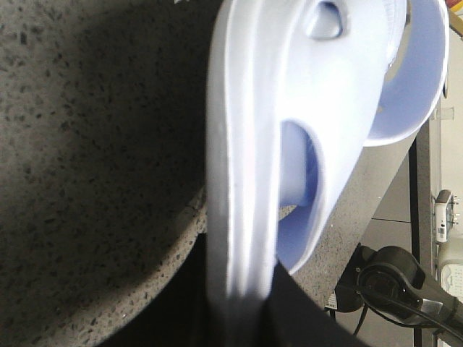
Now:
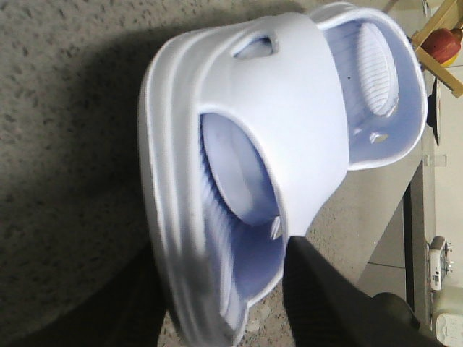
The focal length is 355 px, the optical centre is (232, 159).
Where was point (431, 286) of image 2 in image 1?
[437, 239]
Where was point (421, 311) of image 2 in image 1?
[426, 263]
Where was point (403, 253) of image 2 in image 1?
[408, 208]
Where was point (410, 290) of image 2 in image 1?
[416, 243]
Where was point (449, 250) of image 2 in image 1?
[455, 203]
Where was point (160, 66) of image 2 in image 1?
moved
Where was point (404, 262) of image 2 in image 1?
[409, 216]
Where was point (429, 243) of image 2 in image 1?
[435, 197]
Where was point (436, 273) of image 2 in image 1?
[442, 226]
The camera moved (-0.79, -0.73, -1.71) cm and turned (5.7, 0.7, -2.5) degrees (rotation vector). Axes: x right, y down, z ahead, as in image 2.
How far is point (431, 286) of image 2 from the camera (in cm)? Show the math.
In image 1: (437, 239)
Lens distortion: small
Without the rotation = (437, 239) rotated by (-5.7, -0.7, 2.5) degrees = (433, 285)
Shift in x = 433 - 431 = 2 px, too small to triangulate
Estimated depth ≈ 139.4 cm
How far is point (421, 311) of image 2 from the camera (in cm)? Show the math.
In image 1: (426, 263)
Lens distortion: small
Without the rotation = (426, 263) rotated by (-5.7, -0.7, 2.5) degrees = (422, 310)
Shift in x = 422 - 421 = 1 px, too small to triangulate
Estimated depth ≈ 135.7 cm
